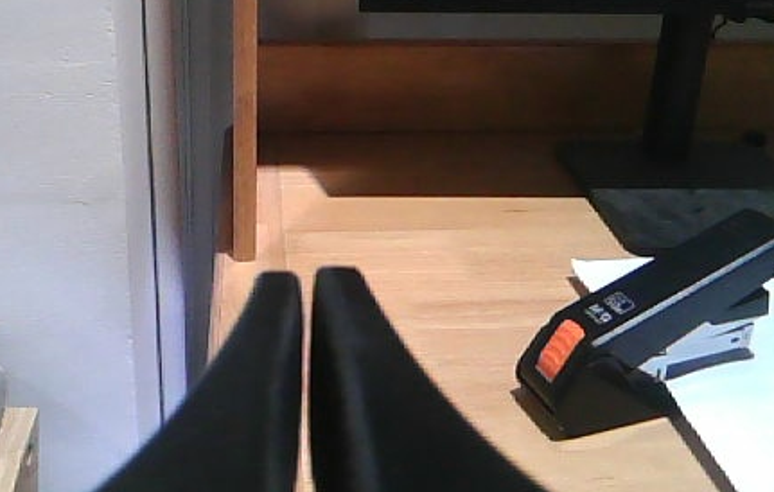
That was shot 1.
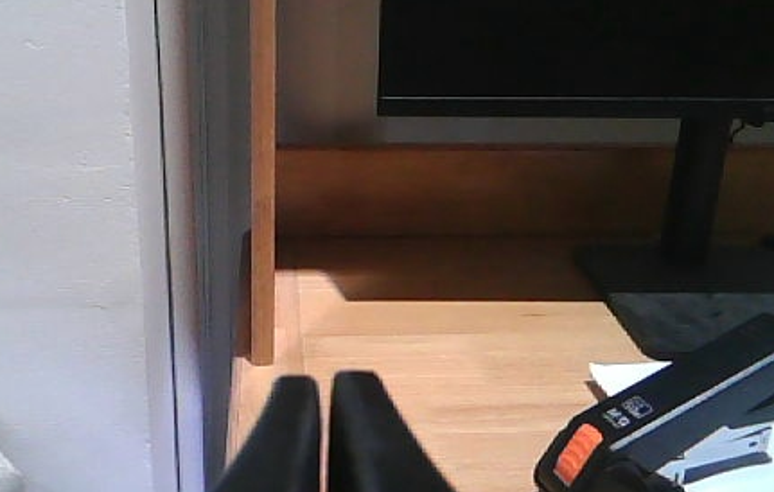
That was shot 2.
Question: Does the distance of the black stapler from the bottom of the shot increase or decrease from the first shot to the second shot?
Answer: decrease

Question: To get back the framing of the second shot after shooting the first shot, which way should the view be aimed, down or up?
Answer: up

